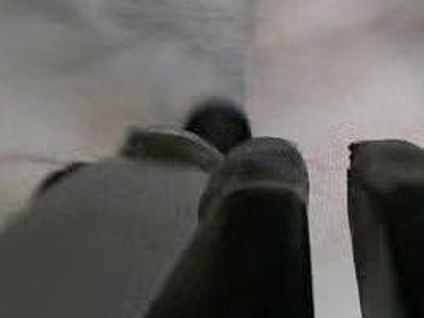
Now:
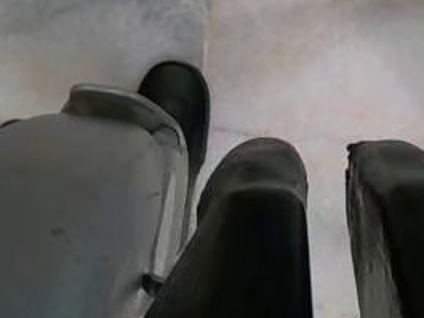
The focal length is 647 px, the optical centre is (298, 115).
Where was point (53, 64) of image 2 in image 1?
[102, 103]
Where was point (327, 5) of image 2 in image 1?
[367, 31]
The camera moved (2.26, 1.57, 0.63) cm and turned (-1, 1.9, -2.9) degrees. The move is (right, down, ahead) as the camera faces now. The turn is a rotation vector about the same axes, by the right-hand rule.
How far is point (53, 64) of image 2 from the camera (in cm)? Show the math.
Match in image 1: (102, 103)
Lens distortion: small
Corrected for the turn = (102, 103) rotated by (1, -1.9, 2.9) degrees = (79, 81)
Disparity in x = 79 − 53 = 26 px
Pixels from centre = 79 − 298 = -219 px
Depth = (focal length × move right − pixels from centre × move ahead) ÷ disparity = (647 × 2.26 − (-219) × 0.63) ÷ 26 = (1462.22 − (-137.97)) ÷ 26 = 1600.19 ÷ 26 = 61.5 cm
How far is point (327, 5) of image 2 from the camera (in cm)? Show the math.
Match in image 1: (367, 31)
Lens distortion: small
Corrected for the turn = (367, 31) rotated by (1, -1.9, 2.9) degrees = (350, 23)
Disparity in x = 350 − 327 = 23 px
Pixels from centre = 350 − 298 = 52 px
Depth = (focal length × move right − pixels from centre × move ahead) ÷ disparity = (647 × 2.26 − 52 × 0.63) ÷ 23 = (1462.22 − 32.76) ÷ 23 = 1429.46 ÷ 23 = 62.2 cm
